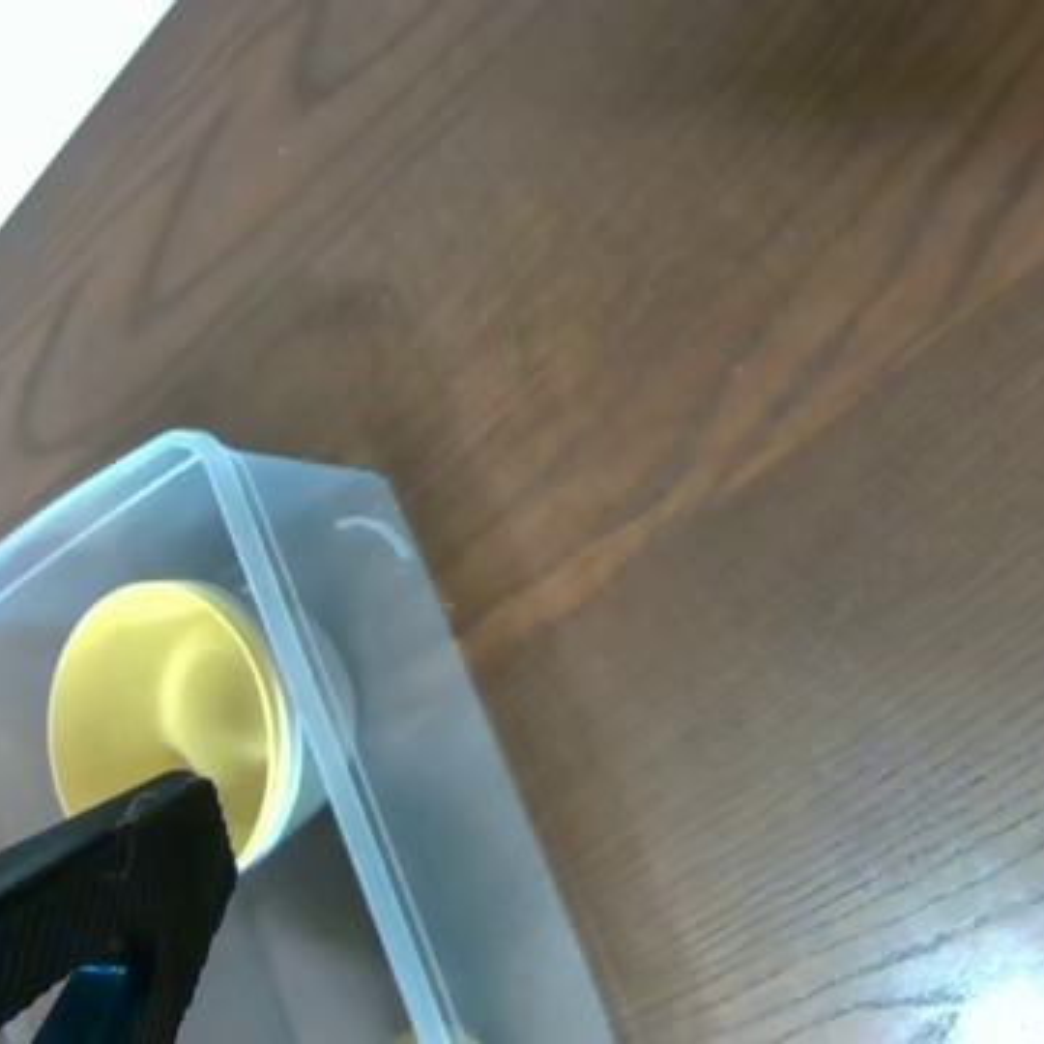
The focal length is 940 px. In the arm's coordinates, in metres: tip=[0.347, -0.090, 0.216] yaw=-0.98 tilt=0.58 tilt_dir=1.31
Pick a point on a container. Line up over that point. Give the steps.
Container: at (392, 932)
Spot straight below the gripper: (946, 628)
Offset right in the picture ≈ -0.143 m
Offset up in the picture ≈ -0.086 m
Picture right, in the arm's axes = (cos(yaw), sin(yaw)) = (cos(-0.98), sin(-0.98)) = (0.557, -0.830)
Picture up, in the arm's axes = (-sin(yaw), cos(yaw)) = (0.830, 0.557)
Move = offset right × picture right + offset up × picture up = -0.143 × (0.557, -0.830) + (-0.086) × (0.830, 0.557) = (-0.151, 0.071) m
Goal = tip + move = (0.347, -0.090) + (-0.151, 0.071) = (0.196, -0.019) m
Length of the move = √((-0.151)² + 0.071²) = 0.167 m
Lined up before the move (within 0.02 m)? 0.167 ≥ 0.02, so no
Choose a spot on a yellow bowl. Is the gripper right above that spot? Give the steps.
Yellow bowl: at (166, 700)
Spot straight below the gripper: (946, 628)
Offset right in the picture ≈ -0.287 m
Offset up in the picture ≈ -0.038 m
Picture right, in the arm's axes = (cos(yaw), sin(yaw)) = (cos(-0.98), sin(-0.98)) = (0.557, -0.830)
Picture up, in the arm's axes = (-sin(yaw), cos(yaw)) = (0.830, 0.557)
Move = offset right × picture right + offset up × picture up = -0.287 × (0.557, -0.830) + (-0.038) × (0.830, 0.557) = (-0.191, 0.217) m
Goal = tip + move = (0.347, -0.090) + (-0.191, 0.217) = (0.156, 0.127) m
Length of the move = √((-0.191)² + 0.217²) = 0.289 m
Lined up (within 0.02 m)? 0.289 ≥ 0.02, so no
